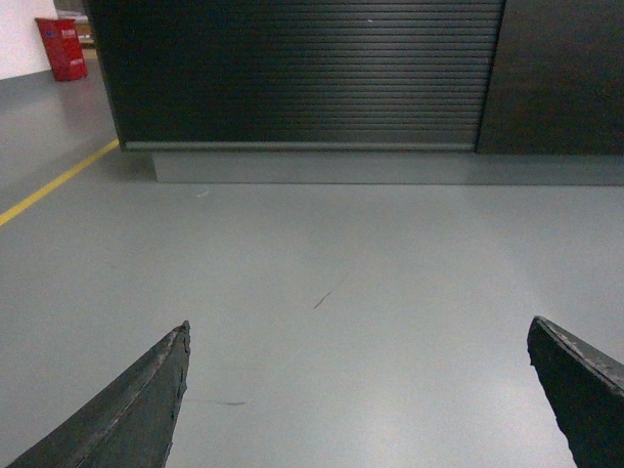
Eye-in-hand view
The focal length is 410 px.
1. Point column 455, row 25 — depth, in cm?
The depth is 134 centimeters.
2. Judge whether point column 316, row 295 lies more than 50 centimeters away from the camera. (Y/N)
Y
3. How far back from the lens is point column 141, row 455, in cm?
Close to 8 centimeters.
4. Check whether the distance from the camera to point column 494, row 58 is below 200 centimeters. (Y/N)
Y
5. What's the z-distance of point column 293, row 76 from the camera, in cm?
148 centimeters from the camera.
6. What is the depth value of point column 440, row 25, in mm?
Close to 1351 millimeters.
